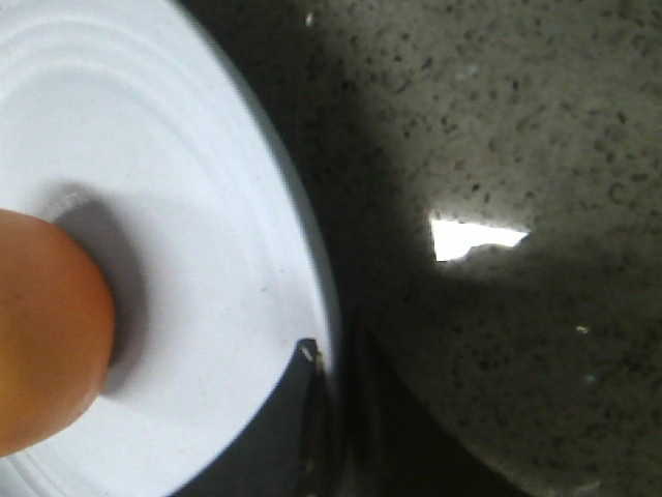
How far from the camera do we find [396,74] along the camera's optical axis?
119 millimetres

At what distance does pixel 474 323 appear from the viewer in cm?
12.1

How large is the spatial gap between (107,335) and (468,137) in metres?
0.115

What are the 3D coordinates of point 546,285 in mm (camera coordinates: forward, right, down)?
(112, 48, 11)

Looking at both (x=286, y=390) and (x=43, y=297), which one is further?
(x=43, y=297)

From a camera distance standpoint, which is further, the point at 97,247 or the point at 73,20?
the point at 97,247

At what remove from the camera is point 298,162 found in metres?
0.135

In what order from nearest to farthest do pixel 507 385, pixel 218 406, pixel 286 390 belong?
1. pixel 286 390
2. pixel 507 385
3. pixel 218 406

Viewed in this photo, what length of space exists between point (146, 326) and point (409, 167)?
0.092 m

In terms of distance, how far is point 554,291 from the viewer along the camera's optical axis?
11.1cm

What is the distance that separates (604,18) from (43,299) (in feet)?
0.477

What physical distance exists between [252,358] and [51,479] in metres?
0.116

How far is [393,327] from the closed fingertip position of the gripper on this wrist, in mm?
22

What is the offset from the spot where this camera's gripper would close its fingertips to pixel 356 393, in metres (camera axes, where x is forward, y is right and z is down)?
(-0.024, 0.002, -0.004)

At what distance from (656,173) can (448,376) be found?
0.064m

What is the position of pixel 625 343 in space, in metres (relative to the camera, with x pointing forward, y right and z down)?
(0.107, 0.062, 0.022)

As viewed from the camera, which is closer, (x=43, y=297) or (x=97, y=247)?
(x=43, y=297)

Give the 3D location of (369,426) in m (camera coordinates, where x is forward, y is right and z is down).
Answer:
(0.079, 0.007, 0.029)

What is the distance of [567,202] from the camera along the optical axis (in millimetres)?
107

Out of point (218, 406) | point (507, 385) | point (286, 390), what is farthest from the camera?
point (218, 406)

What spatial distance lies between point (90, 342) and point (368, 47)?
4.30 inches

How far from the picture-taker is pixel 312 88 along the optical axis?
12.9 cm

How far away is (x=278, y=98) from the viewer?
0.442ft

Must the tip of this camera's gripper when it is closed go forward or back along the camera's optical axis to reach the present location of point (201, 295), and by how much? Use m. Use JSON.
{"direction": "forward", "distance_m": 0.026}

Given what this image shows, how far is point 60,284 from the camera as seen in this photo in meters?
0.141

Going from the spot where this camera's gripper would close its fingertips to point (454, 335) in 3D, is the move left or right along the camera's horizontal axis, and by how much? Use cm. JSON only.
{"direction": "right", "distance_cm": 2.8}

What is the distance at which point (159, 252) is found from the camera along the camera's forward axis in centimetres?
14.7
